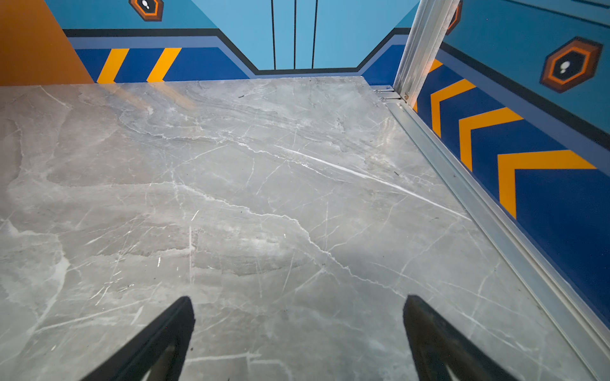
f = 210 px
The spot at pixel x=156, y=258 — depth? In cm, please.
Looks like 18.2 cm.
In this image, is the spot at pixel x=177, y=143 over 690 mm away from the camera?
No.
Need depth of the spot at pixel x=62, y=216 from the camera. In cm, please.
About 20.6 cm from the camera.
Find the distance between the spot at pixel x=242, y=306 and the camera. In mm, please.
The spot at pixel x=242, y=306 sits about 161 mm away.
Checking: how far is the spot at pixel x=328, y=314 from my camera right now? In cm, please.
About 15.9 cm from the camera.
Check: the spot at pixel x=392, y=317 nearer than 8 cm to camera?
No.
